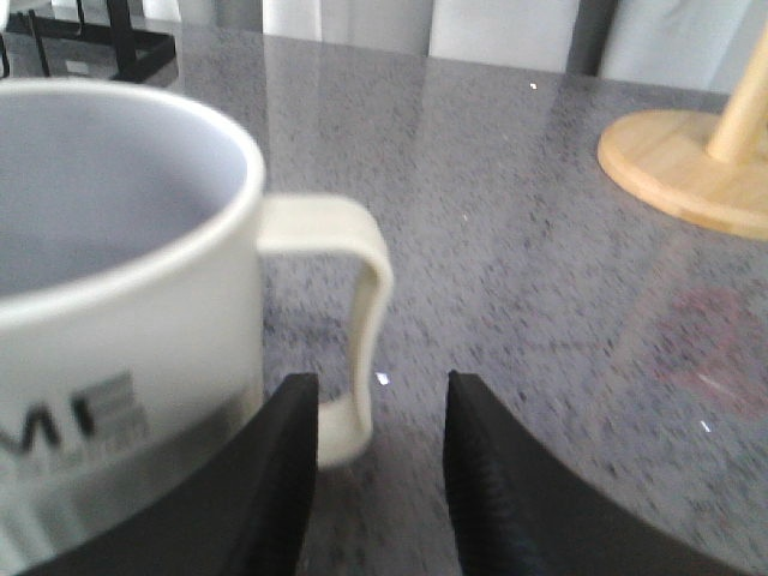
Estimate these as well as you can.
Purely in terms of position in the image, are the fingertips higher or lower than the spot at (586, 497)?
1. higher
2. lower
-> 1
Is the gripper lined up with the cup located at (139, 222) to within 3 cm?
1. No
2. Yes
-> 1
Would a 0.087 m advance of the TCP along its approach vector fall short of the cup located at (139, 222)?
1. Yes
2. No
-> 2
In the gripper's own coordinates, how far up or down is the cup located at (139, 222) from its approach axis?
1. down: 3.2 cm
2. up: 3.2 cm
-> 2
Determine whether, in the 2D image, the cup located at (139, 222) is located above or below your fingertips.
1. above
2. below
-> 1
